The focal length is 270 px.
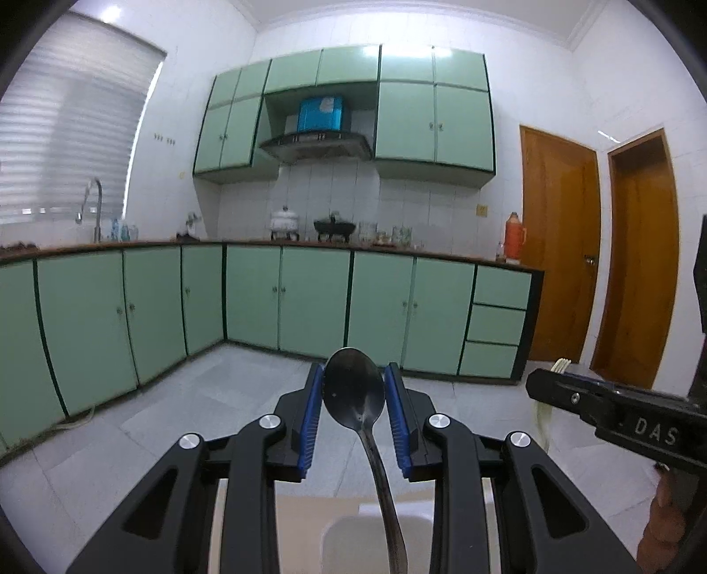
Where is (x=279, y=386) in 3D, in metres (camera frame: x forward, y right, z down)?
(1.412, -0.410, 0.481)

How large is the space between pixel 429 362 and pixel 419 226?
3.325ft

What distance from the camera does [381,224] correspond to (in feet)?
6.631

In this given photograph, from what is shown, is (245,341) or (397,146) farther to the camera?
(245,341)

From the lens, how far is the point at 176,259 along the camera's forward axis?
130.7cm

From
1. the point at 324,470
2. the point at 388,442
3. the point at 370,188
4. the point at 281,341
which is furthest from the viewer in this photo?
the point at 370,188

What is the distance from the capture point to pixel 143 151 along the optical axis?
127.7cm

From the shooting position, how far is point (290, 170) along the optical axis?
2.094m

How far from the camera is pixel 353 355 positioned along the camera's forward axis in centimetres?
12.6

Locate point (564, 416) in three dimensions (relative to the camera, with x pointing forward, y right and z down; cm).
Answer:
(111.1, 122.7, 68.1)

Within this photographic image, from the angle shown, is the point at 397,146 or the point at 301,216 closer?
the point at 397,146

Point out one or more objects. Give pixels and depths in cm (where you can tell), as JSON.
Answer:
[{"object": "dark metal spoon", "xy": [354, 393], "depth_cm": 11.8}, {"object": "fork tines", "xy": [560, 364], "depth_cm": 17.2}, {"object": "white bin", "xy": [376, 536]}]

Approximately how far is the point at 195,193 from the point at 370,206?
1.518 meters

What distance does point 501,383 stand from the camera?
4.999ft

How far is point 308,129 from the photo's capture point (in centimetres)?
171.5

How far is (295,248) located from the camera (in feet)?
5.415

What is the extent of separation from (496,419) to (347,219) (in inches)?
68.33

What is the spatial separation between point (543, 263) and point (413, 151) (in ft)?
4.479
